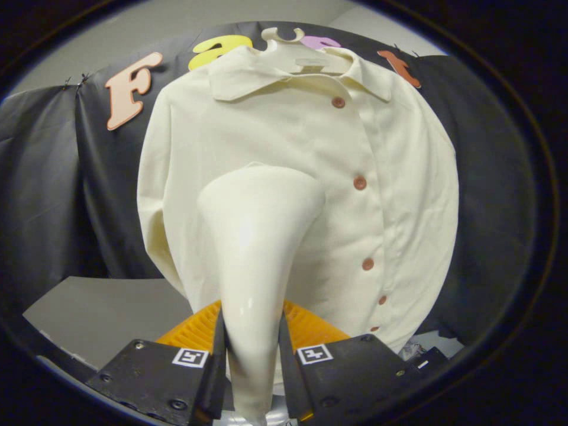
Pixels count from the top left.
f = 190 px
(1) i need the depth for the shirt at (342, 213)
Round it. Reply in plain English.
Solution: The range from the camera to the shirt at (342, 213) is 18 centimeters.
(2) I'm trying to figure out if the grey bench at (107, 313) or the garment steamer at (255, 248) is closer to the camera. Which? Reply in plain English.
Solution: Of the garment steamer at (255, 248) and the grey bench at (107, 313), the one nearer the lens is the garment steamer.
(3) nearer the camera? the spot at pixel (405, 291) or the spot at pixel (342, 125)
Reply in plain English.
Solution: Comparing how far the spot at pixel (405, 291) and the spot at pixel (342, 125) are from the camera, the nearer is the spot at pixel (342, 125).
(4) Of the spot at pixel (348, 167) and the spot at pixel (112, 157), which has the smaller depth? Reply in plain English.
Solution: In the depth comparison of the spot at pixel (348, 167) and the spot at pixel (112, 157), the closer one is the spot at pixel (348, 167).
